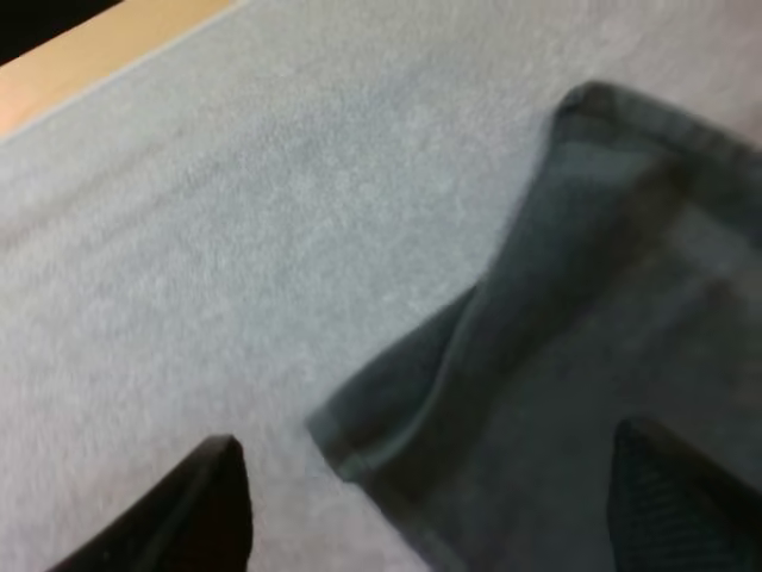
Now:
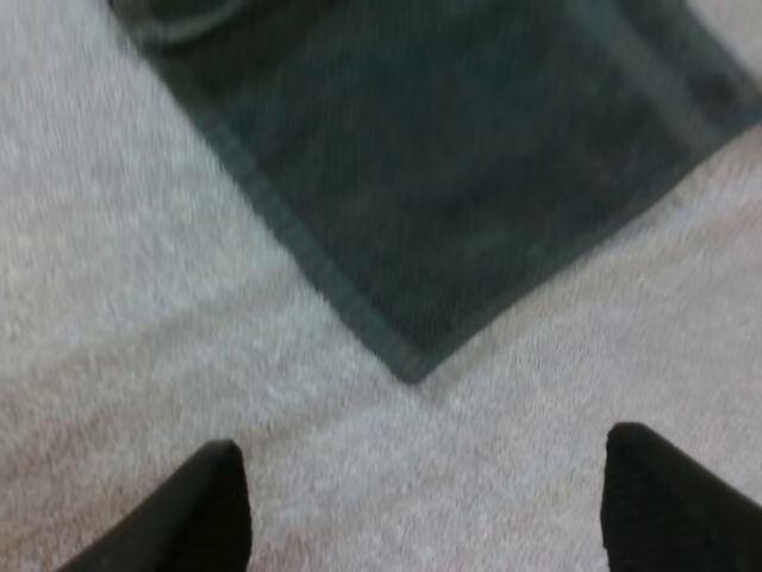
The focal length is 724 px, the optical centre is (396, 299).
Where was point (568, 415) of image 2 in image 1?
out of view
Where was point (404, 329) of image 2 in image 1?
out of view
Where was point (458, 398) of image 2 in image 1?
out of view
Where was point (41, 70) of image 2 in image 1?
[266, 519]
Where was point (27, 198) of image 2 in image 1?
out of view
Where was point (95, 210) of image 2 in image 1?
out of view
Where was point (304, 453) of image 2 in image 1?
out of view
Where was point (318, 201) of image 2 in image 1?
out of view
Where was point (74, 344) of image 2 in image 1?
out of view
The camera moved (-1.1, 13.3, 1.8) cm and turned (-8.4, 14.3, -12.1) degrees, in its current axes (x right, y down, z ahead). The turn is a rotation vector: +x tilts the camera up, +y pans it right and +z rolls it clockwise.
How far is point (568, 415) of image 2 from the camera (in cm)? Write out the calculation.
Match in image 1: out of view, so can't triangulate
Estimated depth ≈ 34.1 cm
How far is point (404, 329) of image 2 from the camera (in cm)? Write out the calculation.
Match in image 1: out of view, so can't triangulate
Estimated depth ≈ 33.1 cm
